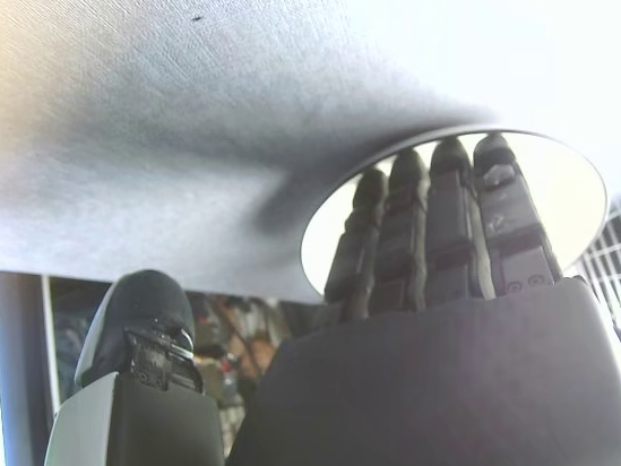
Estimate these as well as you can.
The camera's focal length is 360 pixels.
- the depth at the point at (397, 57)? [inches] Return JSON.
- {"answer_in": 4.4}
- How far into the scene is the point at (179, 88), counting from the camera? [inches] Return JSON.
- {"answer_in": 4.4}
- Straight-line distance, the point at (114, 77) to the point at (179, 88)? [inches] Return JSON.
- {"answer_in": 0.7}
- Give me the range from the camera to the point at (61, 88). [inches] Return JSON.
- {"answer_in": 4.2}
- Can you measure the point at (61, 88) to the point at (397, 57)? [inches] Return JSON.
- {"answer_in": 3.9}
